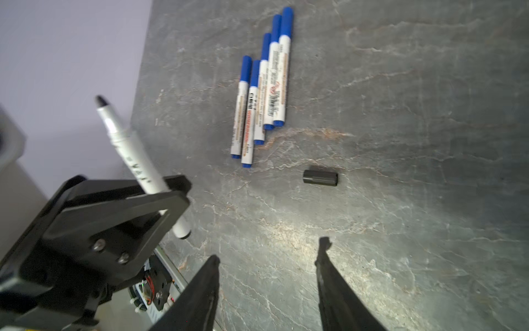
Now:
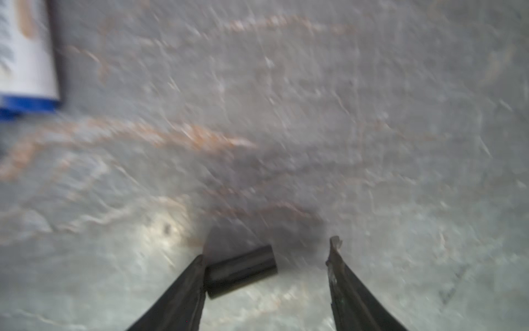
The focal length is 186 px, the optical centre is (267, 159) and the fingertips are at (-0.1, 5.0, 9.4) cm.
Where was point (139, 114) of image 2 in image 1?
[306, 125]
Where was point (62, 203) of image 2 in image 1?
[278, 158]
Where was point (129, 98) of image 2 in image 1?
[304, 119]
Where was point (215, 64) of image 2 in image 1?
[337, 102]
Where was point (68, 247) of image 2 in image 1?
[277, 175]
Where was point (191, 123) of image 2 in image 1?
[325, 127]
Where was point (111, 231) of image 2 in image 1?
[290, 171]
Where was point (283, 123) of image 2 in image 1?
[370, 124]
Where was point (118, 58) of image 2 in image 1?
[302, 106]
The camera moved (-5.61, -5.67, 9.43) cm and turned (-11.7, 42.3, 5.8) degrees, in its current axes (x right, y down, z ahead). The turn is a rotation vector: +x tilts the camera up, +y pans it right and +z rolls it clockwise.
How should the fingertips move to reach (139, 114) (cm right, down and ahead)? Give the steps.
In image 1: (306, 125)
Lens distortion: small, but non-square pixels can throw off triangulation
Depth ≈ 8.2 cm
Right of the camera = (x - centre x) × depth / focal length = (139 - 267) × 8.2 / 186 = -5.6 cm
Down from the camera = (y - centre y) × depth / focal length = (114 - 159) × 8.2 / 186 = -2.0 cm
From the fingertips = (right, down, depth) - fingertips = (-5.6, -2.0, 8.2) - (-0.1, 5.0, 9.4) = (-5.5, -7.0, -1.2) cm
Between the fingers? no
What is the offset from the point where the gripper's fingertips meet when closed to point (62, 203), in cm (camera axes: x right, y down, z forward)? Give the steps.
In image 1: (278, 158)
Lens distortion: small
Corrected for the turn = (278, 158) rotated by (11.7, -42.3, -5.8) degrees = (112, 119)
Parallax in y = 119 - 203 = -84 px
Pixels from centre = 119 - 159 = -40 px
Depth = (focal length × move down - pixels from centre × move ahead) / parallax = (186 × (-5.67) - (-40) × 9.43) / (-84) = (-1054.62 - (-377.2)) / (-84) = -677.42 / (-84) = 8.1 cm
Right of the camera = (x - centre x) × depth / focal length = (62 - 267) × 8.1 / 186 = -8.9 cm
Down from the camera = (y - centre y) × depth / focal length = (203 - 159) × 8.1 / 186 = 1.9 cm
From the fingertips = (right, down, depth) - fingertips = (-8.9, 1.9, 8.1) - (-0.1, 5.0, 9.4) = (-8.8, -3.1, -1.3) cm
Between the fingers? no
